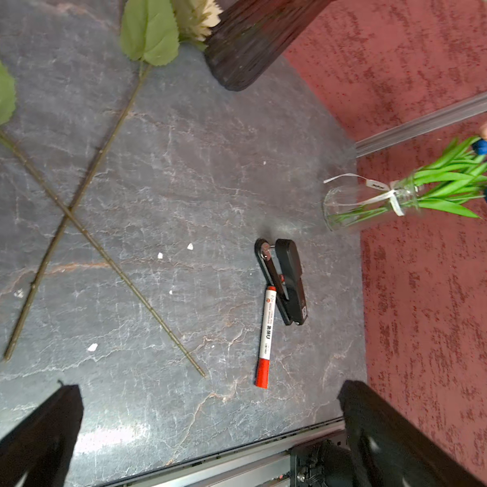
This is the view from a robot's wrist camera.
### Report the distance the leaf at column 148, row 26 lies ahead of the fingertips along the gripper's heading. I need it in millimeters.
Roughly 336 mm.

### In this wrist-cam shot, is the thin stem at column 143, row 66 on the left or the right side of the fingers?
Confirmed: left.

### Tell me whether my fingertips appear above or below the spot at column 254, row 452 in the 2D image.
The fingertips appear above the spot at column 254, row 452 in the 2D image.

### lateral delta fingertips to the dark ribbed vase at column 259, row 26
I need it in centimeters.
Roughly 6.5 cm right for the dark ribbed vase at column 259, row 26.

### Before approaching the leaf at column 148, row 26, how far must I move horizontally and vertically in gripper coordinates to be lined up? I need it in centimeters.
In the gripper's own frame, pointing the fingers straight at the leaf at column 148, row 26 calls for a shift of 7.5 cm left and 15.5 cm up.

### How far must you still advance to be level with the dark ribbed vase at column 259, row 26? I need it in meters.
Around 0.389 m to go.

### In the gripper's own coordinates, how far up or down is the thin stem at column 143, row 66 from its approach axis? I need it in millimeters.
The TCP, moving up or down in the tool frame to center on the thin stem at column 143, row 66, needs to go 117 mm up.

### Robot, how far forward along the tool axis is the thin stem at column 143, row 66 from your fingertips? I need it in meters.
0.345 m.

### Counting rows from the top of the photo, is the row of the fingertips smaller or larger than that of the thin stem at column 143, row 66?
The row number is larger for the fingertips.

